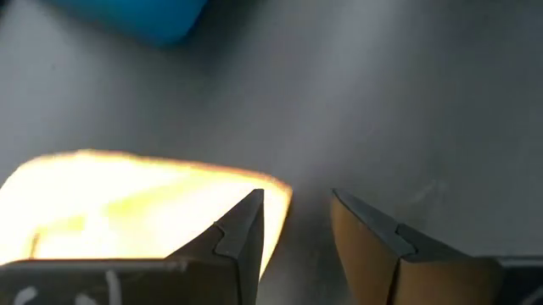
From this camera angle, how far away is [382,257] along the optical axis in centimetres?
6.6

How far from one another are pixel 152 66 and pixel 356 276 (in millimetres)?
186

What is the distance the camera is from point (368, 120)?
16.5 centimetres

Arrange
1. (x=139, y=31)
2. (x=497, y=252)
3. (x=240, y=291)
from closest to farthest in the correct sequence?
(x=240, y=291)
(x=497, y=252)
(x=139, y=31)

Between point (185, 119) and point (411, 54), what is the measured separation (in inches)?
5.91

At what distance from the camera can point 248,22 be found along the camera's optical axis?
0.19m

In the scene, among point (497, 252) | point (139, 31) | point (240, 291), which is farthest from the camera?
point (139, 31)

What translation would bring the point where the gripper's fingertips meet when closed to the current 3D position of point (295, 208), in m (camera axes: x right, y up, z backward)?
(0.003, -0.012, -0.049)

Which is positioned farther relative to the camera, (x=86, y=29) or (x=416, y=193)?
(x=86, y=29)

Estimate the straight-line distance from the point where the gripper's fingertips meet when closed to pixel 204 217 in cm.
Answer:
6.5

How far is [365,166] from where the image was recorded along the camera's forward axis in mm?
159

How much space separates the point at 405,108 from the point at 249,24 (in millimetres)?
118

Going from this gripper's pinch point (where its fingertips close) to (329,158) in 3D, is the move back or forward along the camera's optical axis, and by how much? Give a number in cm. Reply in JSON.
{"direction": "forward", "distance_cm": 5.3}

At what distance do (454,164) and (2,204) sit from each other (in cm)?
25.4

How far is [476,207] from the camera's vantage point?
0.15 m

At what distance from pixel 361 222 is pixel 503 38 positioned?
17.1cm

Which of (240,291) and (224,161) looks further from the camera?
(224,161)

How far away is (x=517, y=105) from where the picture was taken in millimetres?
156

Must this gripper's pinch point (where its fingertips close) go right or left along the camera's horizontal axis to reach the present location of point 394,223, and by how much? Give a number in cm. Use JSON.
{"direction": "right", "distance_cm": 2.3}

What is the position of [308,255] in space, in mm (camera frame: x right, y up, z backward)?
(19, -56, -152)

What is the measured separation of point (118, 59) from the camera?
0.651 feet

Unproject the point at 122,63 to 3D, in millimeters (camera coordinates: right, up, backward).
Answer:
(-109, 66, -197)

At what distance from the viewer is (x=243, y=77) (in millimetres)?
182

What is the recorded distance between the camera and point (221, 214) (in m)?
0.15

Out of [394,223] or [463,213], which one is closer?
[394,223]

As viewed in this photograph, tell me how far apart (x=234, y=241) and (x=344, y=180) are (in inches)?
4.19

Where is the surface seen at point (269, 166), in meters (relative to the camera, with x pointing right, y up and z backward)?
(-0.003, -0.007, -0.166)
